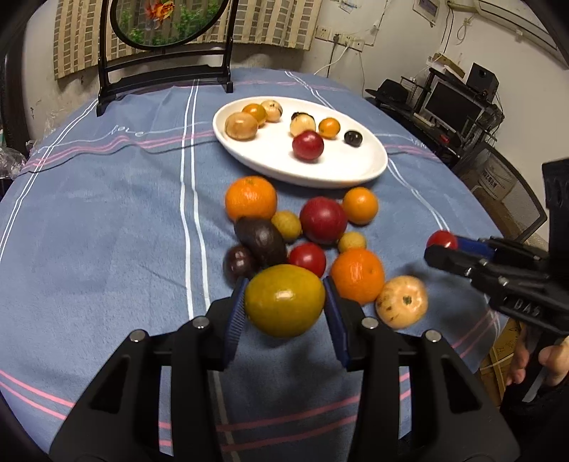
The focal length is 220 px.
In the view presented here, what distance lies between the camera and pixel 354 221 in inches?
8.47

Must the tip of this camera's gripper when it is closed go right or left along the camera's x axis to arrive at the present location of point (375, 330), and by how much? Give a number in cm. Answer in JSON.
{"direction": "right", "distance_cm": 3.5}

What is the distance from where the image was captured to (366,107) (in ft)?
1.65

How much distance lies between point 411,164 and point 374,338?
1.232 feet

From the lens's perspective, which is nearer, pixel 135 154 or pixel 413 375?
pixel 413 375

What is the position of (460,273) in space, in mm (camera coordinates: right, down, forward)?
(120, 32, 111)

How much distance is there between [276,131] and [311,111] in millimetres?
106

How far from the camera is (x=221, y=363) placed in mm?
60

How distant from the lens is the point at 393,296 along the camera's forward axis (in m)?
0.14

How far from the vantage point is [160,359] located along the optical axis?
0.202 feet

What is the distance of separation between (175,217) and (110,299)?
0.310ft

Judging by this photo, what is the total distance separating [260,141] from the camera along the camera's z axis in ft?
0.95

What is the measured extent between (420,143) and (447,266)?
45.9 centimetres

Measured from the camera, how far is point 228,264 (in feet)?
0.48

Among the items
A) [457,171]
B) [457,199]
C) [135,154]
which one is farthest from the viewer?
[457,171]

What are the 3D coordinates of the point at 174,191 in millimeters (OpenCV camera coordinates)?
(-105, -33, 189)

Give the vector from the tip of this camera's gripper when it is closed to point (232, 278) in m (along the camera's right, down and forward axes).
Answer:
(-0.036, 0.002, 0.015)

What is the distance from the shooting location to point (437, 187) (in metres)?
0.32

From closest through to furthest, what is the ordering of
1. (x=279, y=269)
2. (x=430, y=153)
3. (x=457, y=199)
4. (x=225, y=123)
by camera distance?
1. (x=279, y=269)
2. (x=225, y=123)
3. (x=457, y=199)
4. (x=430, y=153)

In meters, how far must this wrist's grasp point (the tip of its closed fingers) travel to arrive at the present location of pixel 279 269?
0.03

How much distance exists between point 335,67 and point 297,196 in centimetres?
129.2

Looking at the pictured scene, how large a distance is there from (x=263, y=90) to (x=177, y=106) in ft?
0.73

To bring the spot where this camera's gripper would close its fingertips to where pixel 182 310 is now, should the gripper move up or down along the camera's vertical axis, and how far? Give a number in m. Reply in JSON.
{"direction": "down", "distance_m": 0.025}

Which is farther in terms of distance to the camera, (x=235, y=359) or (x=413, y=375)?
(x=235, y=359)

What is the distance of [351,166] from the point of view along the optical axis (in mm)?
290

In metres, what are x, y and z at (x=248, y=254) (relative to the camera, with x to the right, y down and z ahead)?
(-0.025, 0.020, 0.148)
